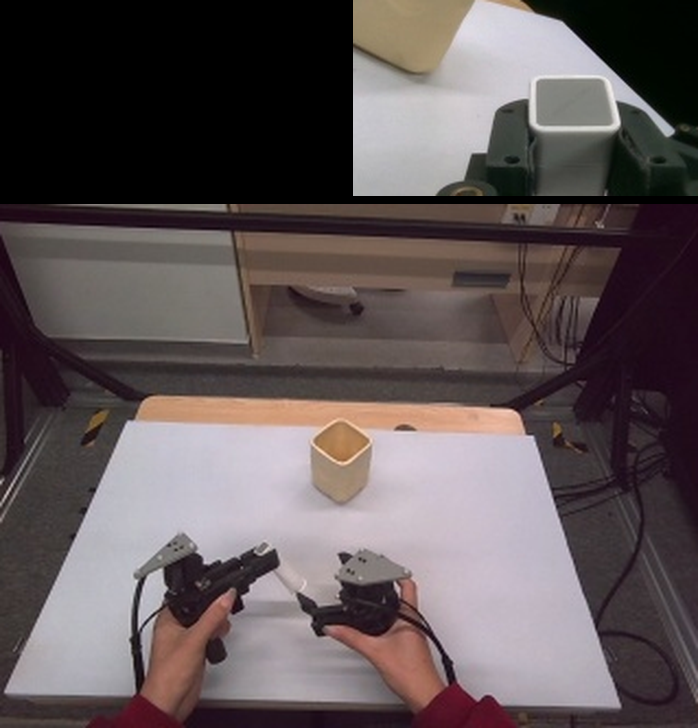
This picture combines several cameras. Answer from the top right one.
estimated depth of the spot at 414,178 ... 216 millimeters
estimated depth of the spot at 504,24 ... 497 millimeters
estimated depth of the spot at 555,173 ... 95 millimeters
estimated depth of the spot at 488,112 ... 314 millimeters
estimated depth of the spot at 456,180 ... 233 millimeters
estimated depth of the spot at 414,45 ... 275 millimeters
